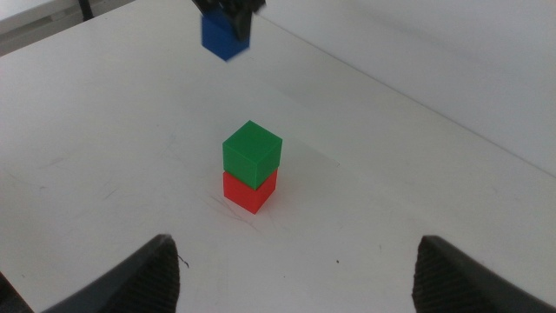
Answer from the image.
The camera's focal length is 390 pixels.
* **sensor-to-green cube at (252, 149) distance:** 44.2 cm
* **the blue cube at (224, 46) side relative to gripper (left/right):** left
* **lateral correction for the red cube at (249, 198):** left
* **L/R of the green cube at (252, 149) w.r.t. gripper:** left
